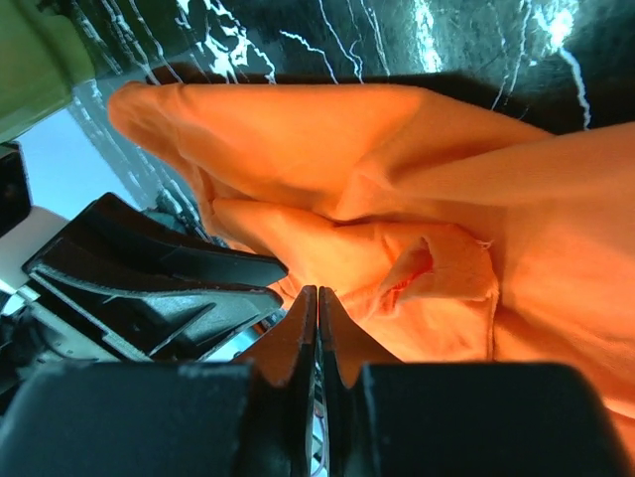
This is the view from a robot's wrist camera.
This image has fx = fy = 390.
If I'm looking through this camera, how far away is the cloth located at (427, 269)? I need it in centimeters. 14 cm
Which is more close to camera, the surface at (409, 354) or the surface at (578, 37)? the surface at (578, 37)
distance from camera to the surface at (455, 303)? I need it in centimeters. 14 cm
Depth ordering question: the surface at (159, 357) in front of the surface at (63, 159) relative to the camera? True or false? true
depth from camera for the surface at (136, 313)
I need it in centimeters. 22 cm
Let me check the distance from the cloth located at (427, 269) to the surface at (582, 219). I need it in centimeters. 5 cm
